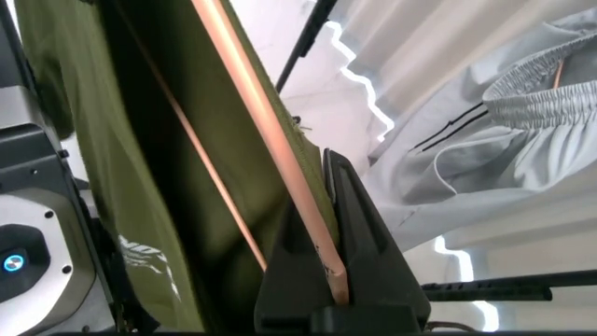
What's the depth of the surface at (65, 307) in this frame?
29.1 centimetres
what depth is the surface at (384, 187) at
66.5 centimetres
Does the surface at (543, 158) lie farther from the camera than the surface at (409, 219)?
nope
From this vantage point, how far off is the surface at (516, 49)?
48.0 centimetres
